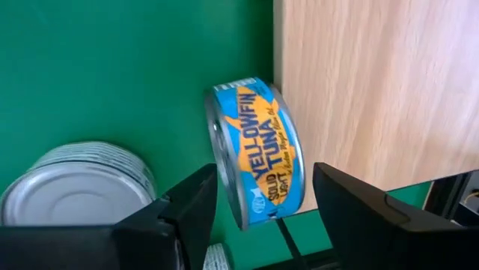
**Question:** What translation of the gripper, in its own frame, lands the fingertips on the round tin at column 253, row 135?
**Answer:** left by 0.2 in, up by 0.7 in, forward by 0.2 in

